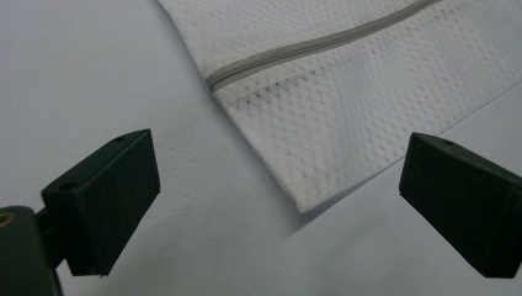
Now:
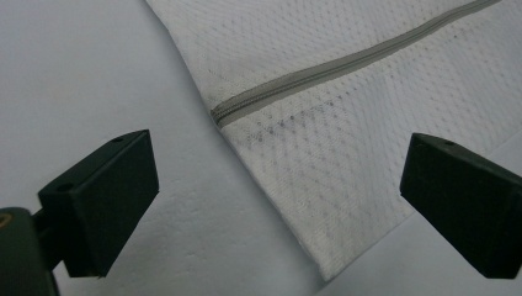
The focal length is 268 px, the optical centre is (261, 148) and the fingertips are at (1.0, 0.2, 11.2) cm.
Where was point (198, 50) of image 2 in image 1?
[196, 30]
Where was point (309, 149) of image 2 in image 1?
[292, 109]
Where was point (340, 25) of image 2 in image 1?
[326, 10]
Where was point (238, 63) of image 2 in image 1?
[230, 40]
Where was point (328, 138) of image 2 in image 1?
[309, 100]
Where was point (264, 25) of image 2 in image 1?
[256, 11]
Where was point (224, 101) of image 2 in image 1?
[217, 70]
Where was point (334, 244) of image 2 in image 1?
[309, 183]
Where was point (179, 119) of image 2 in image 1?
[178, 88]
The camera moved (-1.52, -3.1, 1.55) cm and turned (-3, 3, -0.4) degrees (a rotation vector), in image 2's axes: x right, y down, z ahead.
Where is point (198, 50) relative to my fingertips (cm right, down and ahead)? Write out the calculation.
Match in image 1: (196, 30)
Lens distortion: small
With the camera's turn undone = (196, 30) rotated by (3, -3, 0.4) degrees = (180, 10)
Parallax in y = 10 - 50 = -40 px
Pixels from centre = 10 - 148 = -138 px
Depth = (focal length * move down - pixels from centre * move ahead) / parallax = (268 * (-3.1) - (-138) * 1.55) / (-40) = (-830.8 - (-213.9)) / (-40) = -616.9 / (-40) = 15.4 cm
Right of the camera = (x - centre x) * depth / focal length = (198 - 261) * 15.4 / 268 = -3.6 cm
Down from the camera = (y - centre y) * depth / focal length = (50 - 148) * 15.4 / 268 = -5.6 cm
Offset = (right, down, depth) - fingertips = (-3.6, -5.6, 15.4) - (1.0, 0.2, 11.2) = (-4.6, -5.8, 4.2) cm
Would closing now pinch that exact spot? no
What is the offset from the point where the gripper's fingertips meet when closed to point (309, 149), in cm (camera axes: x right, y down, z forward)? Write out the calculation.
Match in image 1: (292, 109)
Lens distortion: small
With the camera's turn undone = (292, 109) rotated by (3, -3, 0.4) degrees = (278, 95)
Parallax in y = 95 - 149 = -54 px
Pixels from centre = 95 - 148 = -53 px
Depth = (focal length * move down - pixels from centre * move ahead) / parallax = (268 * (-3.1) - (-53) * 1.55) / (-54) = (-830.8 - (-82.15)) / (-54) = -748.65 / (-54) = 13.9 cm
Right of the camera = (x - centre x) * depth / focal length = (309 - 261) * 13.9 / 268 = 2.5 cm
Down from the camera = (y - centre y) * depth / focal length = (149 - 148) * 13.9 / 268 = 0.1 cm
Offset = (right, down, depth) - fingertips = (2.5, 0.1, 13.9) - (1.0, 0.2, 11.2) = (1.5, -0.1, 2.7) cm
Would closing now pinch that exact spot? no
